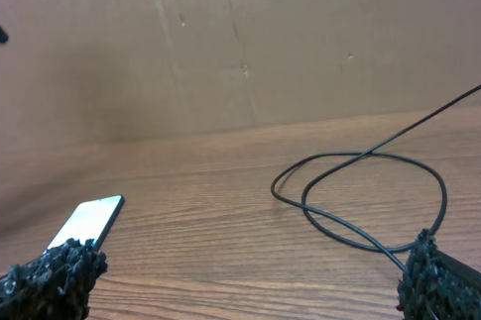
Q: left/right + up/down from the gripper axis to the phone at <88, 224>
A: left 9.1 in, down 8.7 in
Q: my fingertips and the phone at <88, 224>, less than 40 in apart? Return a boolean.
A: true
